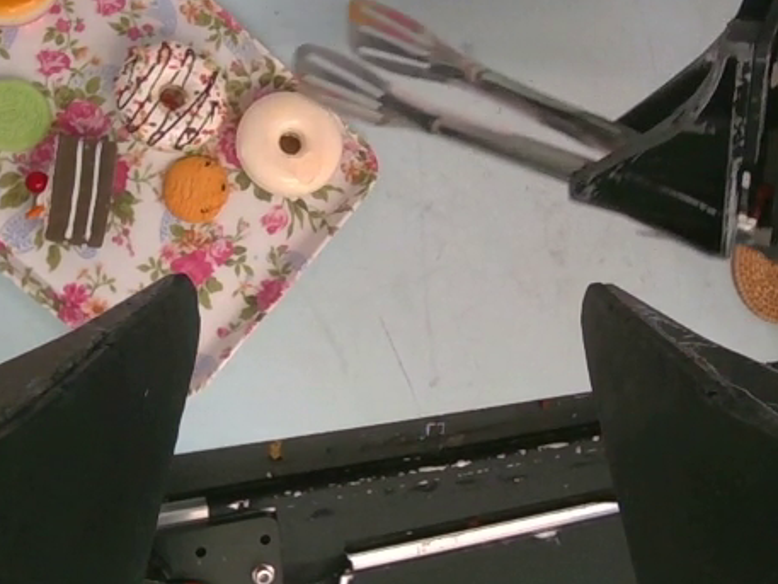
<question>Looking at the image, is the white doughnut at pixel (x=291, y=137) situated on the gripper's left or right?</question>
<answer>Left.</answer>
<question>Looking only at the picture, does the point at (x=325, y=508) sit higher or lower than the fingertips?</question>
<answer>Lower.</answer>
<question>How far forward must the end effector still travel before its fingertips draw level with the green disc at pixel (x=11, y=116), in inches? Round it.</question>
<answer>10 inches.</answer>
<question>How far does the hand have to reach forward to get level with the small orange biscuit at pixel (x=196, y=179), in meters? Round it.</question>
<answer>0.24 meters.</answer>
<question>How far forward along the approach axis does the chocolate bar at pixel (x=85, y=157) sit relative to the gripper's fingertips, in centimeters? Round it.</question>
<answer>22 centimeters.</answer>
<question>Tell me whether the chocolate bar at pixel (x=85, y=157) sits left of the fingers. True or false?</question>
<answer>True.</answer>
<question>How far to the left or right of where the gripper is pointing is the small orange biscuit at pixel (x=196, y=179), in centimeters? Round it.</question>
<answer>12 centimeters left.</answer>
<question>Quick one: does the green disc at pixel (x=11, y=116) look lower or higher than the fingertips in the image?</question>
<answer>Higher.</answer>
